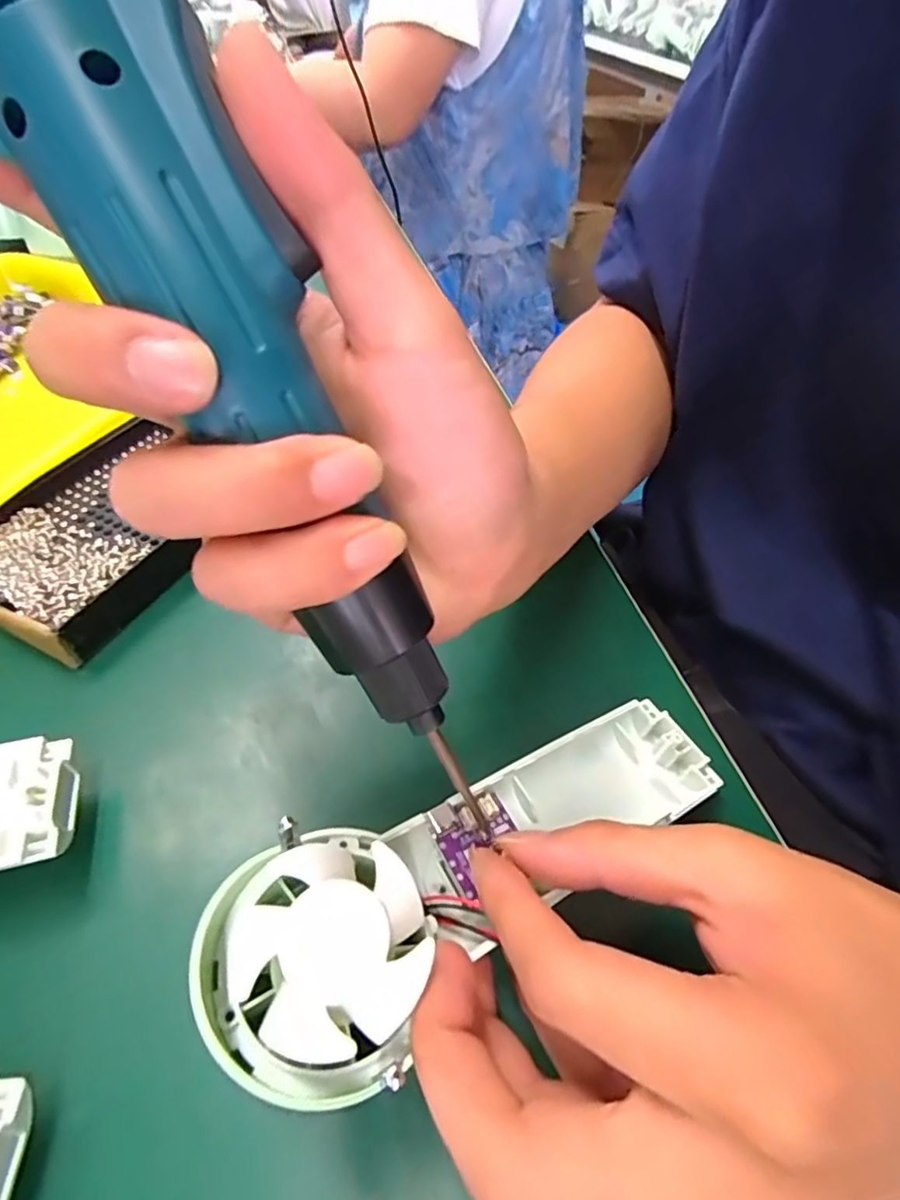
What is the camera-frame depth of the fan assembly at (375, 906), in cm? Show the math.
Edge pixels: (234, 1083), (645, 699)
Physical size across the view ~ 17.6 cm
Apparent size = sqrt((645 - 234)**2 + (1083 - 699)**2) = 562 px
Focal length ~ 600 px
Depth = focal length * physical size / apparent size = 600 * 17.6 / 562 = 18.8 cm
